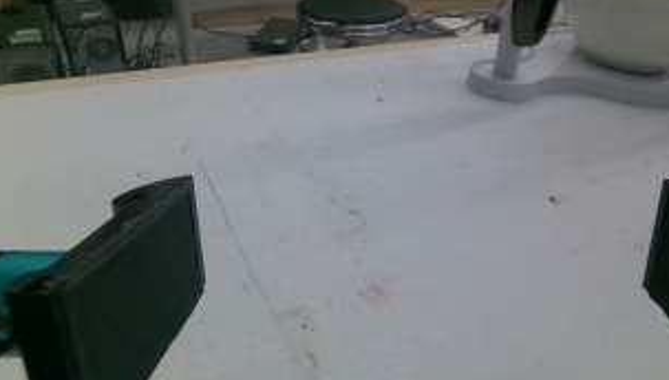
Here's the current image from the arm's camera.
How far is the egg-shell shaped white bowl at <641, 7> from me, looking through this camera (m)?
I'd estimate 0.353 m.
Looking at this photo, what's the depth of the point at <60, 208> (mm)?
Approximately 250 mm.
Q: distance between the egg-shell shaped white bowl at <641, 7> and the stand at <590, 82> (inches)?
Looks like 2.7 in.
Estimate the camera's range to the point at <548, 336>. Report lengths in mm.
189 mm from the camera.
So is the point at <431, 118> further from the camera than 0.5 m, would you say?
Nope
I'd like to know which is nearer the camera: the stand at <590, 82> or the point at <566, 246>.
Closer: the point at <566, 246>
